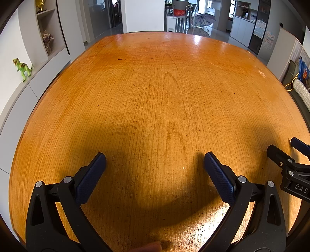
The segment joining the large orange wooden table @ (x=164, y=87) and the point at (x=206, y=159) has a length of 112 millimetres.
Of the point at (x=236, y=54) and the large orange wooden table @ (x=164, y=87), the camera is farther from the point at (x=236, y=54).
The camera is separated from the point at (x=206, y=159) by 96 millimetres.
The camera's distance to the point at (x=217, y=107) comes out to 144 millimetres.
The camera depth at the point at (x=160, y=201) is 85 millimetres.
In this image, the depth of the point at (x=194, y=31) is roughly 2339 millimetres.
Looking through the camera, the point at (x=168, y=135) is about 121 millimetres away.
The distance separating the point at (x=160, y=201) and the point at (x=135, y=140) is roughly 63 millimetres.
